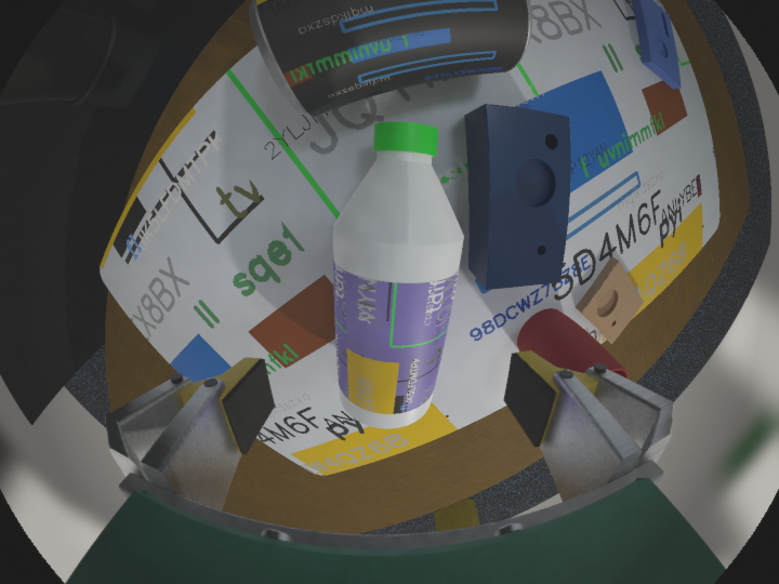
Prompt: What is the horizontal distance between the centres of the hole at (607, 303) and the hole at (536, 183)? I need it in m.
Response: Approximately 0.147 meters.

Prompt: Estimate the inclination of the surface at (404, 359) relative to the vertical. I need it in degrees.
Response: Approximately 81 deg.

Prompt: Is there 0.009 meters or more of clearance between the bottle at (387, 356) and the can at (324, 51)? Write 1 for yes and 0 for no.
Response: 1

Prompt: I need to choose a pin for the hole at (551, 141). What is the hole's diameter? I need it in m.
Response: Approximately 0.009 meters.

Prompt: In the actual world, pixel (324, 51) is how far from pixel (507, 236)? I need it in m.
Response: Approximately 0.122 meters.

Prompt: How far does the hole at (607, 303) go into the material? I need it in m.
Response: Approximately 0.005 meters.

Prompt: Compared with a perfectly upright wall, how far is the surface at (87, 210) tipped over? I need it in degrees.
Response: Approximately 0 deg.

